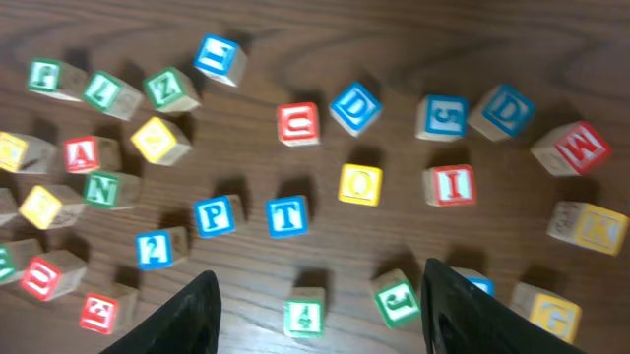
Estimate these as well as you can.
To center on the yellow-framed cube, the arm must translate right.
Along where the gripper points, the separation between its tips and the yellow-framed cube is 15.6cm.
